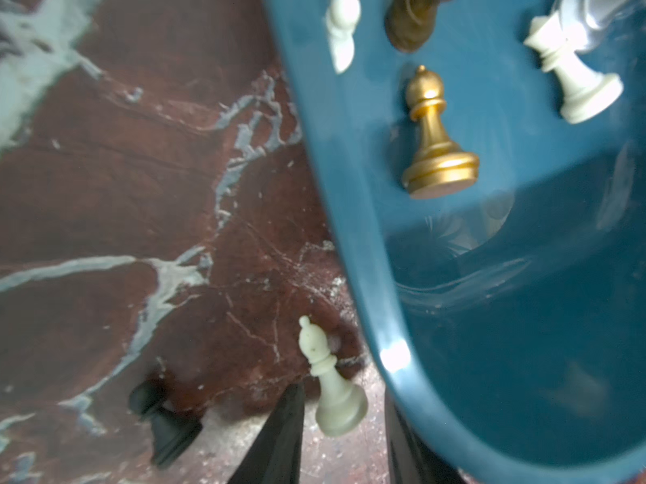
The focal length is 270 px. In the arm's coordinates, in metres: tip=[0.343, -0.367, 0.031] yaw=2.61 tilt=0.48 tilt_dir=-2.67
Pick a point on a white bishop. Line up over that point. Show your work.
White bishop: pixel (334, 378)
Where the gripper would land: (344, 393)
Error right in the picture: about -0.003 m
Error up in the picture: about 0.004 m
Picture right, in the arm's axes = (cos(yaw), sin(yaw)) = (cos(2.61), sin(2.61)) = (-0.862, 0.507)
Picture up, in the arm's axes = (-sin(yaw), cos(yaw)) = (-0.507, -0.862)
Move = error right * picture right + error up * picture up = -0.003 * (-0.862, 0.507) + 0.004 * (-0.507, -0.862) = (0.001, -0.005) m
Goal = tip + move = (0.343, -0.367) + (0.001, -0.005) = (0.344, -0.372) m
Length of the move = sqrt(0.001^2 + (-0.005)^2) = 0.005 m
Lined up already (within 0.02 m)? 0.005 < 0.02, so yes
